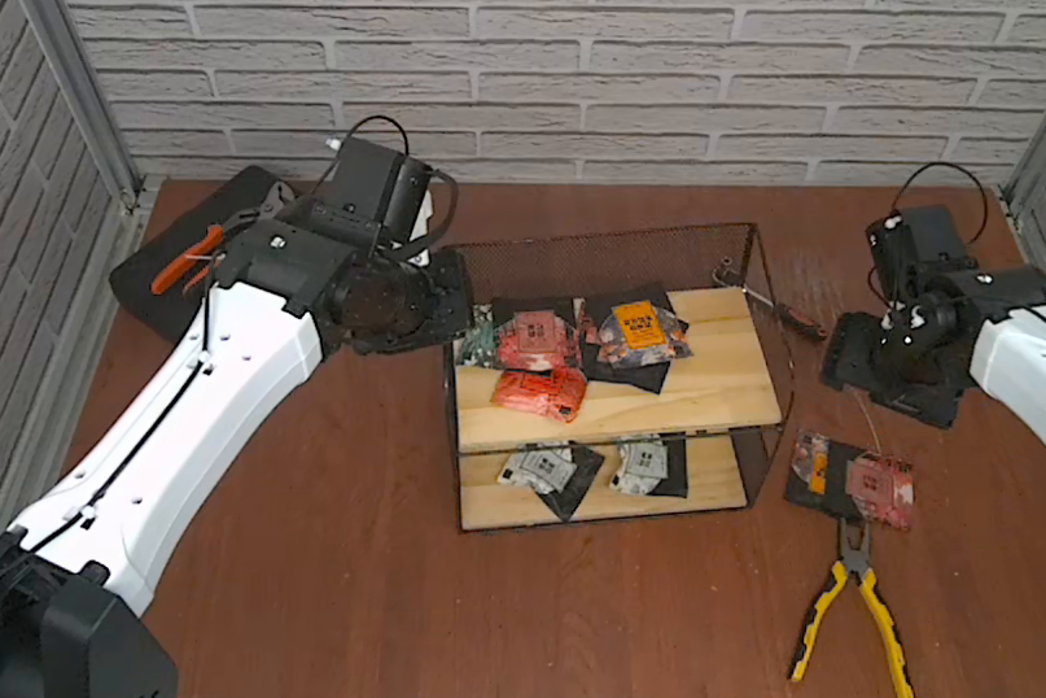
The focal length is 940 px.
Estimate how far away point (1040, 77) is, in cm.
113.6
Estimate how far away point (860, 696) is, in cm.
84.0
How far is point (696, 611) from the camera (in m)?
0.886
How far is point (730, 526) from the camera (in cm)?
93.9
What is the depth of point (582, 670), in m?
0.852
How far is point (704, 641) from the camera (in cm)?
86.8
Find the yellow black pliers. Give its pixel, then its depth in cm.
(853, 535), 92.3 cm
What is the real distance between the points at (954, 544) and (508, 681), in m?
0.461
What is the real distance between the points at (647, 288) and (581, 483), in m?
0.210
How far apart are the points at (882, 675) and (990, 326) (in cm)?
41.1
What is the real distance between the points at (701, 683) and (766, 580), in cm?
12.0
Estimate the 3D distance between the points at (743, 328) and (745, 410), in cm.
8.7
